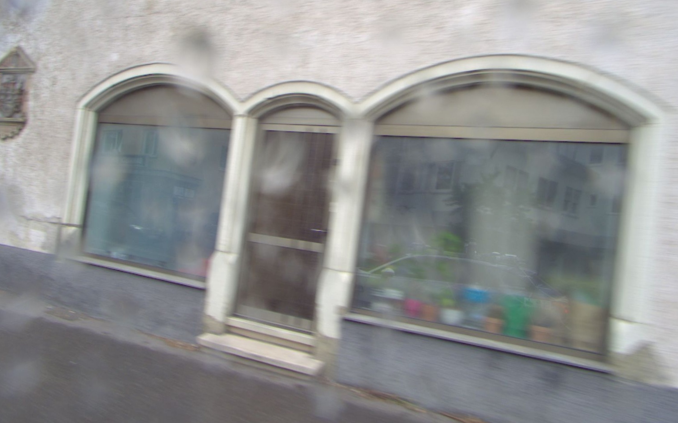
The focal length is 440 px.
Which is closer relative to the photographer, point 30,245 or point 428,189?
point 428,189

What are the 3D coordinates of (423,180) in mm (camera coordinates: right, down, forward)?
(789, -282, 4249)

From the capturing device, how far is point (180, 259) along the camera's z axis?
17.6 feet

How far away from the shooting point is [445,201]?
14.2ft

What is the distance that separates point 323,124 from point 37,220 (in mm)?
3947

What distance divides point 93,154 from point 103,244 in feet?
3.75

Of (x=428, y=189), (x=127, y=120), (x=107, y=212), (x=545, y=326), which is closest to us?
(x=545, y=326)

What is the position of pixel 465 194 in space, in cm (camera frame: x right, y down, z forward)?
(112, -15, 401)

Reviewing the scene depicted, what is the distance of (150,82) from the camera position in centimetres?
514

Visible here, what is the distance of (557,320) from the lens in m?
3.74

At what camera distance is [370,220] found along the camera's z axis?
4.44 meters

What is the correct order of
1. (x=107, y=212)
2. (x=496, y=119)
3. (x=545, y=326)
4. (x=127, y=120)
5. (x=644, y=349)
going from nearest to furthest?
1. (x=644, y=349)
2. (x=545, y=326)
3. (x=496, y=119)
4. (x=127, y=120)
5. (x=107, y=212)

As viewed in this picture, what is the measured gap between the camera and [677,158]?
3349mm

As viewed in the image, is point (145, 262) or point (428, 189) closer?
point (428, 189)

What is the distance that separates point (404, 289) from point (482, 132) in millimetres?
1569

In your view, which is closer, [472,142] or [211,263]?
[472,142]

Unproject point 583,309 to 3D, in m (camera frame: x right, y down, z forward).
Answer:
(2.00, 0.78, 3.77)

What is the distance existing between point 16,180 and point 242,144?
343cm

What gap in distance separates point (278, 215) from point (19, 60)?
13.4ft

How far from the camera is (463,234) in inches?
155

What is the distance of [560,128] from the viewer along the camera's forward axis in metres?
3.79

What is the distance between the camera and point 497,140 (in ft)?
12.7

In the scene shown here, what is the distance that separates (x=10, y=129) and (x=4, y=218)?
45.1 inches
